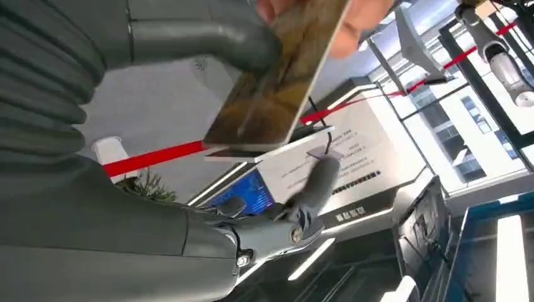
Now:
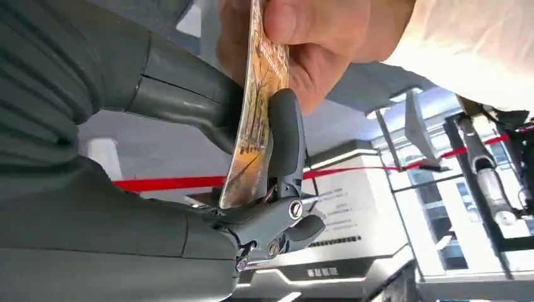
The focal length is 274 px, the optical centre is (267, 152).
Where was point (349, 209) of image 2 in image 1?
[362, 147]
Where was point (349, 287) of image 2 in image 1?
[379, 220]
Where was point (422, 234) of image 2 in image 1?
[437, 156]
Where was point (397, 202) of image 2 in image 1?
[407, 129]
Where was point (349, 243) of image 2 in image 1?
[370, 179]
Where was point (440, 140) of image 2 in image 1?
[440, 56]
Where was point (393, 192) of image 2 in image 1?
[401, 120]
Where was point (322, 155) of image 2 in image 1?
[323, 102]
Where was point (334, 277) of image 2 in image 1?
[363, 215]
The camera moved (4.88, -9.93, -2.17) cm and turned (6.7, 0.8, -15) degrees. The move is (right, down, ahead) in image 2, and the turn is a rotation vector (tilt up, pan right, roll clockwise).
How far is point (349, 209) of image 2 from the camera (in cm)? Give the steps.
Match in image 1: (362, 147)
Lens distortion: small
Corrected for the turn = (362, 147) rotated by (-6.7, -0.8, 15) degrees = (353, 203)
Parallax in y = 203 - 209 = -6 px, too small to triangulate
Depth ≈ 471.8 cm
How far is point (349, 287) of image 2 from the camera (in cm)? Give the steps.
Match in image 1: (379, 220)
Lens distortion: small
Corrected for the turn = (379, 220) rotated by (-6.7, -0.8, 15) degrees = (353, 282)
Parallax in y = 282 - 287 = -5 px, too small to triangulate
Depth ≈ 456.1 cm
